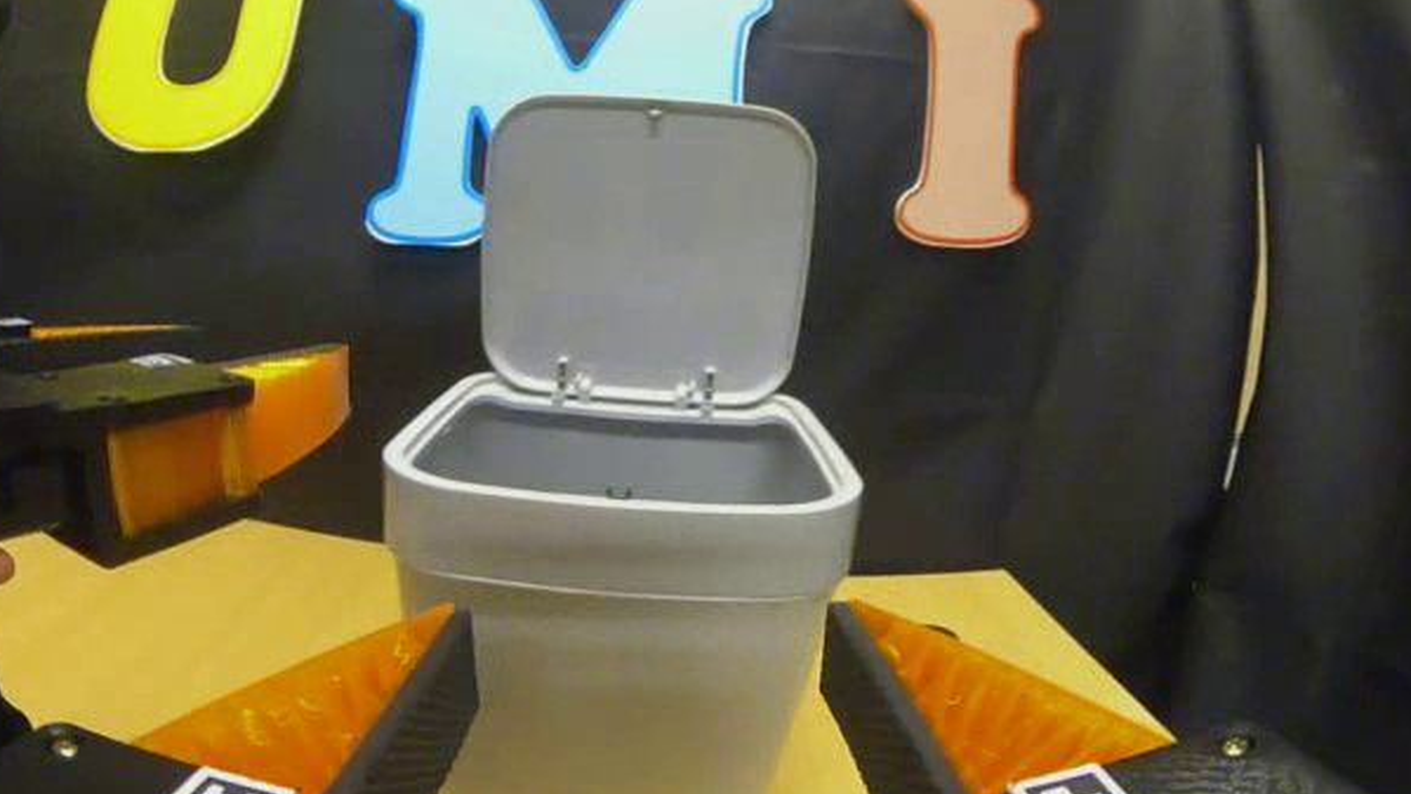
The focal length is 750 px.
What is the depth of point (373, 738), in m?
0.088
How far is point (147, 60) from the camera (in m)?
0.621
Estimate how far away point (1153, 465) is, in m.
0.677
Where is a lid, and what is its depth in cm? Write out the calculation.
Location: (648, 189)
Edge pixels: (481, 242), (806, 260)
Size in the image = sqrt((806 - 481)^2 + (260 - 242)^2) = 325 px
Physical size: about 19.4 cm
Depth = focal length * physical size / size in the image = 750 * 19.4 / 325 = 44.8 cm
